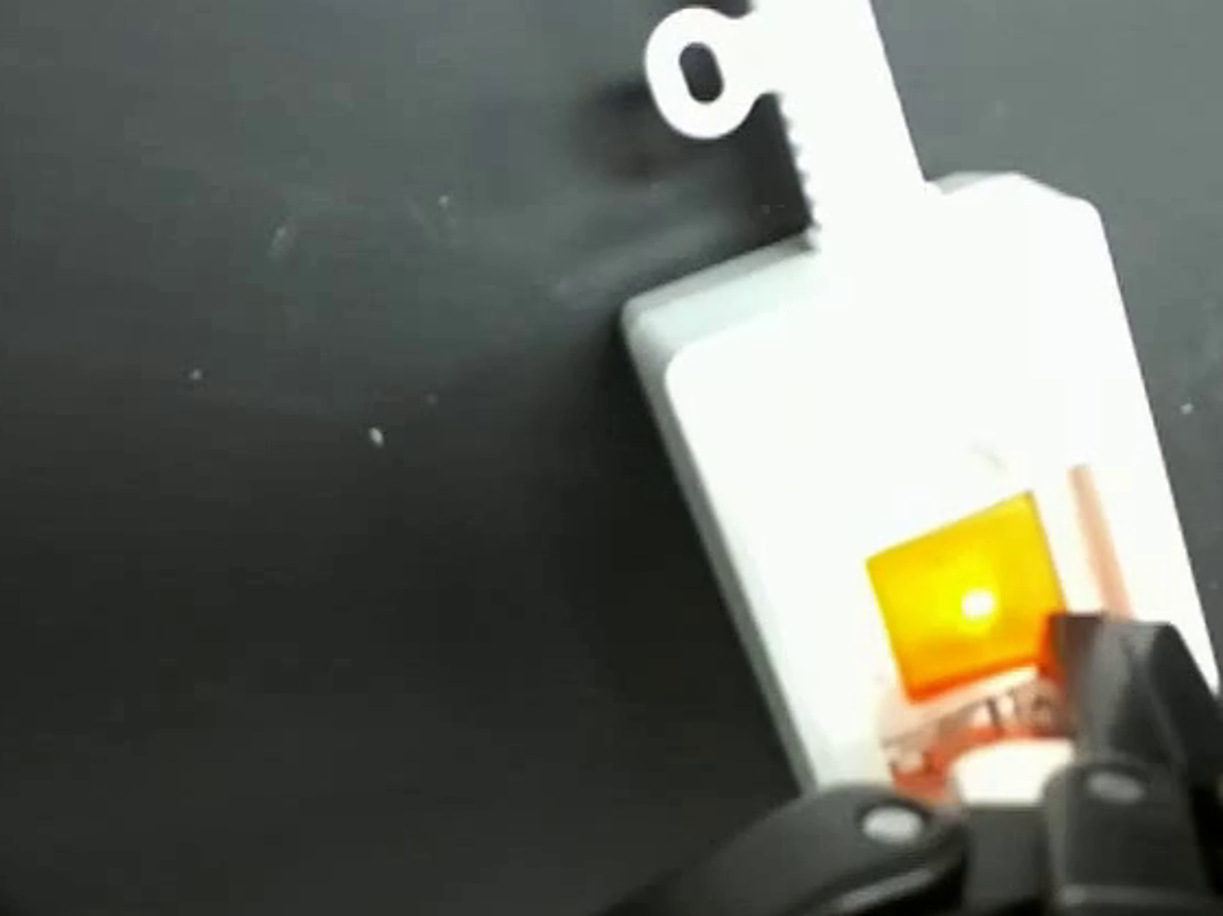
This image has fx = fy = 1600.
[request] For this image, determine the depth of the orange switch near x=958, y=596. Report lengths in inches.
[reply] Its depth is about 7.2 in.
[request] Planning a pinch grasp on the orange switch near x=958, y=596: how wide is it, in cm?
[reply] Around 2.1 cm across.
